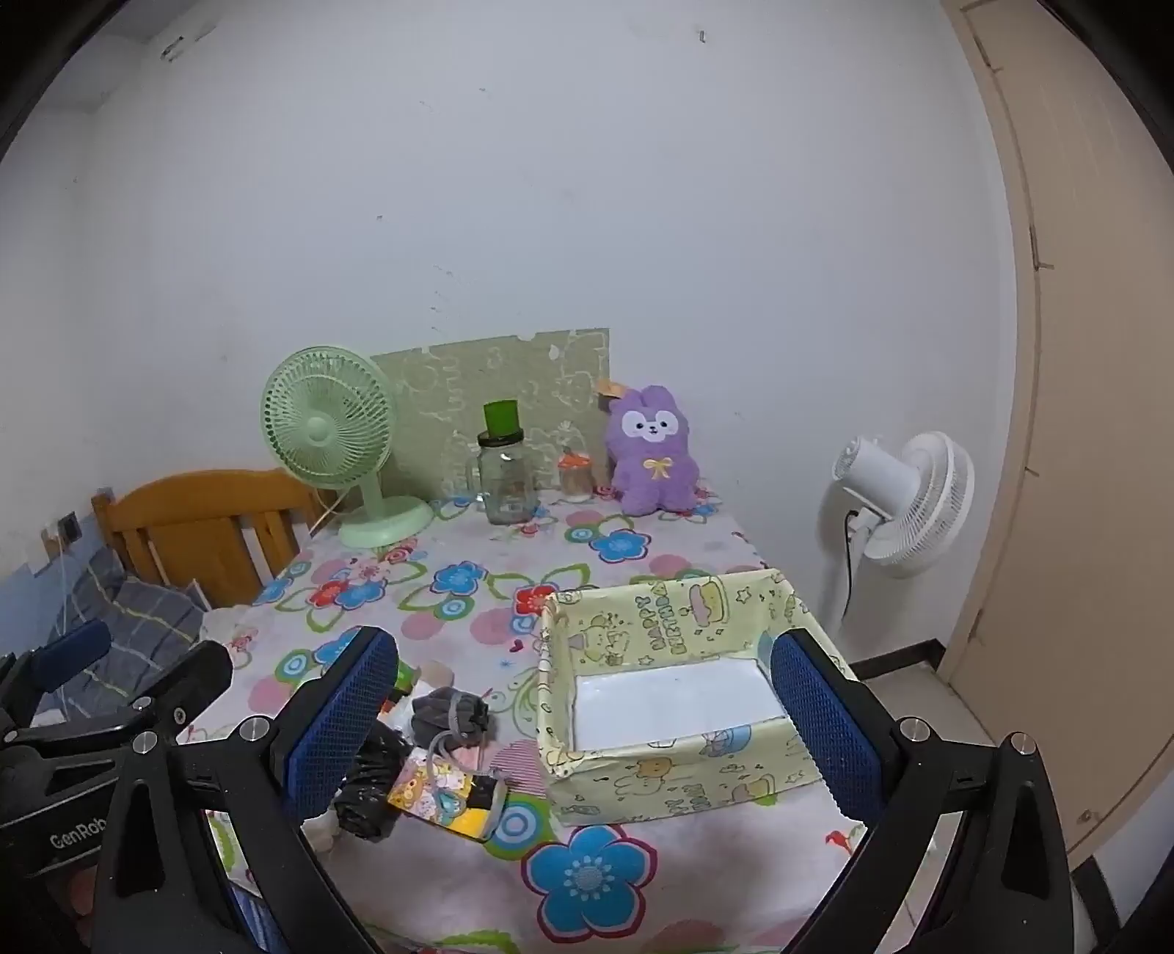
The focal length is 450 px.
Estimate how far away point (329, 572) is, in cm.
58.9
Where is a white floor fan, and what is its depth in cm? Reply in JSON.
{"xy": [919, 494], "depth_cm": 62.6}
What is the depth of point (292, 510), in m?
0.808
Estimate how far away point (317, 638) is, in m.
0.446
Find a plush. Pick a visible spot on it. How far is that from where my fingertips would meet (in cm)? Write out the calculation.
Where the fingertips would meet: at (587, 627), depth ≈ 12.9 cm
Plush: at (646, 435), depth ≈ 68.8 cm
Ahead = object depth − fingertip depth = 68.8 − 12.9 = 55.9 cm
Right of the fingertips ≈ 9.5 cm
Down from the fingertips ≈ -14.1 cm
Distance = √(ahead² + right² + down²) = √(55.9² + 9.5² + (-14.1)²) = 58.4 cm
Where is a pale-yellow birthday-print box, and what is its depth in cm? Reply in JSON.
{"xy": [735, 614], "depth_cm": 35.2}
